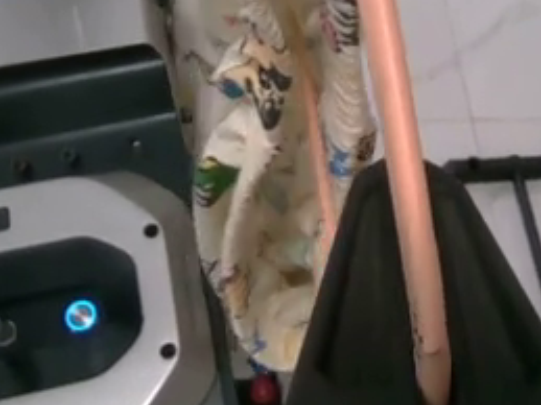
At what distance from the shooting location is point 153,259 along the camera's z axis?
0.337 m

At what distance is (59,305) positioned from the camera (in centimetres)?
35.1

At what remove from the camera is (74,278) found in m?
0.354

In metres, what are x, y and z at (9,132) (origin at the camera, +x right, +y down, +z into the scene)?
(-0.139, -0.038, 0.382)

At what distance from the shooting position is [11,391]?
13.03 inches

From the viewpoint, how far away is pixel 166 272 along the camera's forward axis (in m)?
0.334

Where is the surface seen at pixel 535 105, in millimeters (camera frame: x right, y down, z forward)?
(507, -186, 1240)

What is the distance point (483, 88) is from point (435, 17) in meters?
0.177

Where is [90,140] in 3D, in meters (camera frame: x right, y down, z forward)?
(-0.096, -0.034, 0.382)

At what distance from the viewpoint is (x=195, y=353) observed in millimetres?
325

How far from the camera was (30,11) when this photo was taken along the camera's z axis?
0.380 meters

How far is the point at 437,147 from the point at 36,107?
0.912 metres

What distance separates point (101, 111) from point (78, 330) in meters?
0.119

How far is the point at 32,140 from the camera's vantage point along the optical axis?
38.4 centimetres

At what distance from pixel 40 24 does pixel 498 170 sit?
0.928 meters

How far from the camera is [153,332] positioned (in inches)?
12.73
